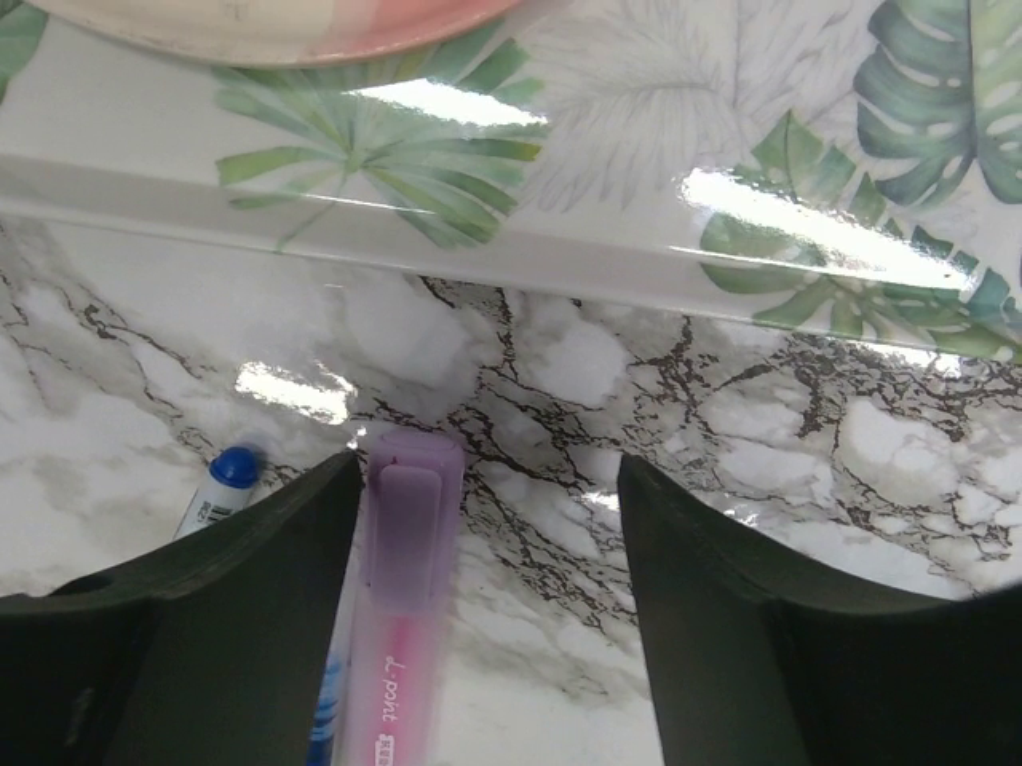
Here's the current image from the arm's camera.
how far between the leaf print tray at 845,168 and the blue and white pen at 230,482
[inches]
6.4 inches

